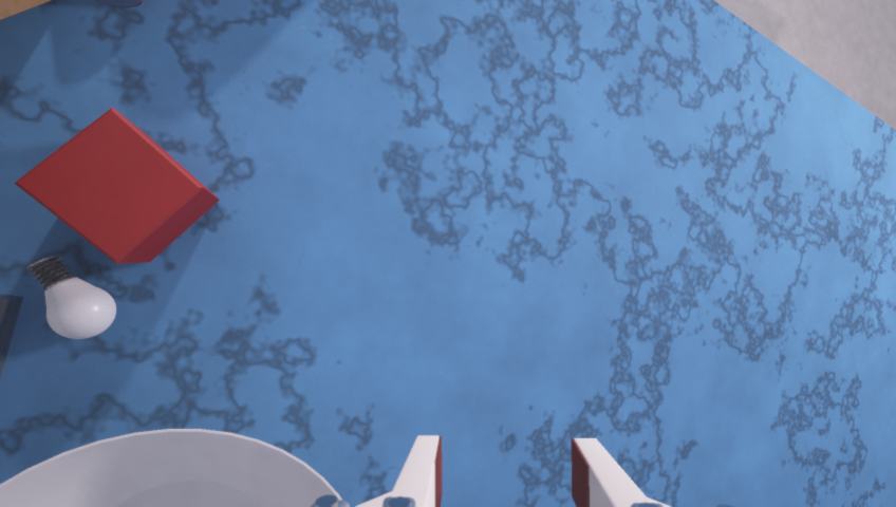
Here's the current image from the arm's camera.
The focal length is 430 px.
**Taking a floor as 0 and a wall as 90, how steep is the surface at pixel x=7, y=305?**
approximately 90 degrees

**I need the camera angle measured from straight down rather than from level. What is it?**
approximately 20 degrees

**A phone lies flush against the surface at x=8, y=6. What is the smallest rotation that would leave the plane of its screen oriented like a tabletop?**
approximately 90 degrees

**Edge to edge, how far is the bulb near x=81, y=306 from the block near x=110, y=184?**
approximately 0.019 m

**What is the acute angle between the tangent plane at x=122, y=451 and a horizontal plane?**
approximately 48 degrees

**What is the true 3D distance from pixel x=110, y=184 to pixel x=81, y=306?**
approximately 0.056 m

